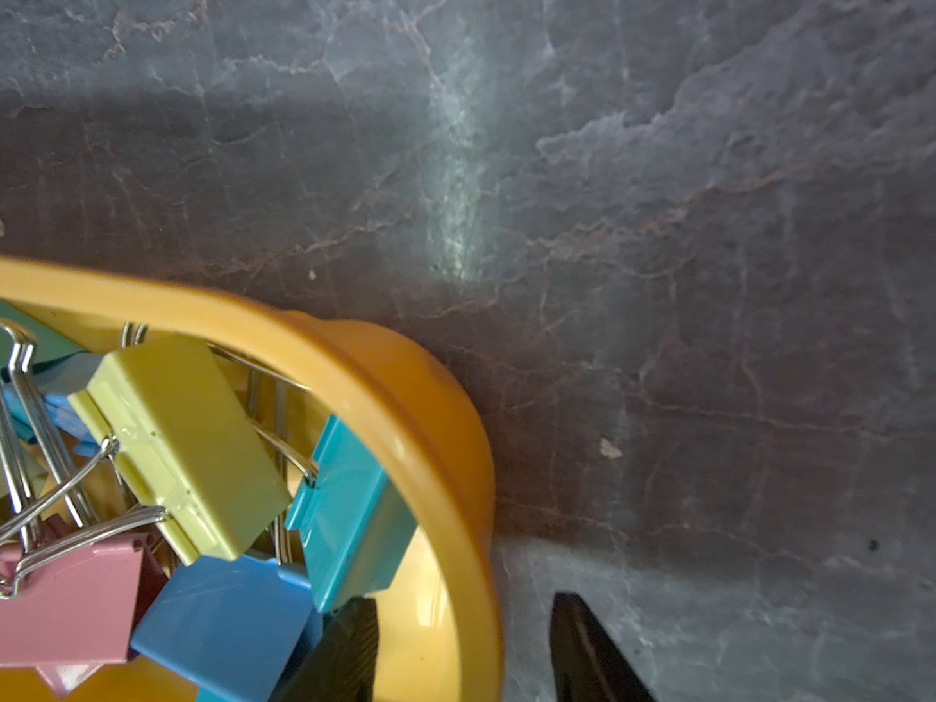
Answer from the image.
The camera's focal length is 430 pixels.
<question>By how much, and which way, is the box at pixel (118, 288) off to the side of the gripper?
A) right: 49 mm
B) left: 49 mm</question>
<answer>B</answer>
